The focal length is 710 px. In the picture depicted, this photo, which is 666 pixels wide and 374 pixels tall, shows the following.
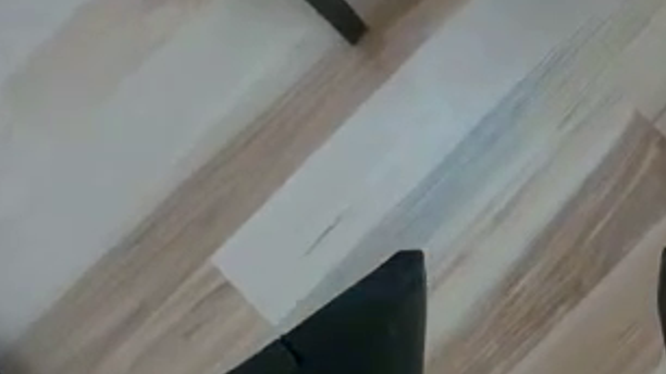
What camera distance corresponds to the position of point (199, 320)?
0.339 meters

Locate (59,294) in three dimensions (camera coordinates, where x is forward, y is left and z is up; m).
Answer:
(0.356, 0.122, -0.049)

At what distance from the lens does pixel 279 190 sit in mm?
333

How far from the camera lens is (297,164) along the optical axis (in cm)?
33.2

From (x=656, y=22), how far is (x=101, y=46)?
0.259 meters

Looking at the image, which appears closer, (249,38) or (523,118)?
(523,118)

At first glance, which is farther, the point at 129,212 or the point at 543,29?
the point at 129,212

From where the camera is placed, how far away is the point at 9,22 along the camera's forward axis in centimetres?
36.9

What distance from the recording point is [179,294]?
342mm

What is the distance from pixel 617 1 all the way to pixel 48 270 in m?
0.289

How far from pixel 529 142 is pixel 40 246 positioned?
231 millimetres

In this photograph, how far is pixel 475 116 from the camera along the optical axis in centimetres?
31.3

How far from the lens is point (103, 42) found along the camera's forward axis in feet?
1.171

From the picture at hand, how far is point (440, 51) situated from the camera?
318 millimetres

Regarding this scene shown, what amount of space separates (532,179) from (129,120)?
0.619 feet

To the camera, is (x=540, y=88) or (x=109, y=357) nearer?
(x=540, y=88)

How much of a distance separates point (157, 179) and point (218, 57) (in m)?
0.063

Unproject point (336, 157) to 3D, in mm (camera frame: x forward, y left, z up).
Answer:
(327, -3, 14)

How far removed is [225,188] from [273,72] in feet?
0.188

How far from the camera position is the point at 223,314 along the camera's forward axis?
33.7cm

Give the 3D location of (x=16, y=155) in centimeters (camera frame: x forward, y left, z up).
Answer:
(36.5, 14.4, 1.5)
